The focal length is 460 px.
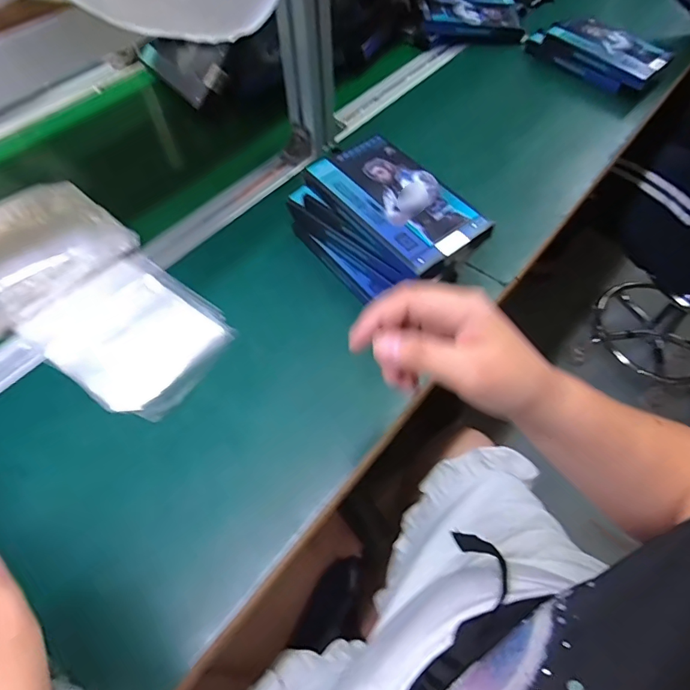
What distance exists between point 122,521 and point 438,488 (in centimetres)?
38.3

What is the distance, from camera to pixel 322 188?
17.61 inches

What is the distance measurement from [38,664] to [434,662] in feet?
0.80

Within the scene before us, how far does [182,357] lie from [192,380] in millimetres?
32

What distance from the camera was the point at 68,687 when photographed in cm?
30.5

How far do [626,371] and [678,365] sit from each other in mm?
116

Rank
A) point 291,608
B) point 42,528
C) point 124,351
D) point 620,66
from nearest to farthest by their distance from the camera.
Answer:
point 42,528, point 124,351, point 291,608, point 620,66

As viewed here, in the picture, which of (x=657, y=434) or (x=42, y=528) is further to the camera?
(x=42, y=528)

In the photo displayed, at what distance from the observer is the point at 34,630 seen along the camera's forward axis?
233mm

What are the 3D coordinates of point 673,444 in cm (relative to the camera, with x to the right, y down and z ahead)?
(22.7, 6.9, 31.0)

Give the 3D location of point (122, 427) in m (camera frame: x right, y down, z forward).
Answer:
(-0.191, 0.071, 0.406)

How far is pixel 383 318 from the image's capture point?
0.28m

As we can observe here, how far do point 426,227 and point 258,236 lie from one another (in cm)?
20.8

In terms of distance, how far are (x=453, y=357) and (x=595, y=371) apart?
1.19 m

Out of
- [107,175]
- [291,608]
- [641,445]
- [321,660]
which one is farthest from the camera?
[107,175]

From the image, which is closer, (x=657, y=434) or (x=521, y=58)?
(x=657, y=434)

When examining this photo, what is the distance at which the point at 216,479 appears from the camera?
39.6 centimetres

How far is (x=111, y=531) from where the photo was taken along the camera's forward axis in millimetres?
364

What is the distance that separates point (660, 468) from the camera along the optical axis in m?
0.30

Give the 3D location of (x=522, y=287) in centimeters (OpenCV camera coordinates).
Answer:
(49.0, -15.9, 126.3)

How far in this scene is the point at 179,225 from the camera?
0.54 metres

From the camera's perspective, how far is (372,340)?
0.922 feet

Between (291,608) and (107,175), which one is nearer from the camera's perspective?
(291,608)
